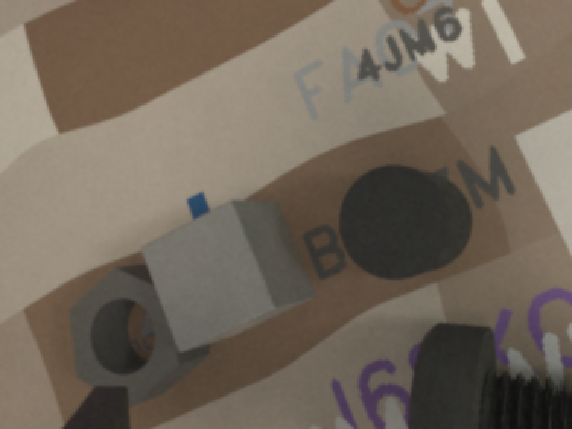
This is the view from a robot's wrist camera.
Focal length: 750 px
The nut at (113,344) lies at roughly 22.1 cm from the camera.
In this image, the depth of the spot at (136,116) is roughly 22.9 cm.
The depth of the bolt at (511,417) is 15.9 cm.
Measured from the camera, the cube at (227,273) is 18.5 cm away.
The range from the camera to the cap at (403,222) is 16.5 cm.
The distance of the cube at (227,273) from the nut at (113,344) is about 5.5 cm.
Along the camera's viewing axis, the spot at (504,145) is 18.5 cm out.
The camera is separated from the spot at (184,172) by 22.2 cm.
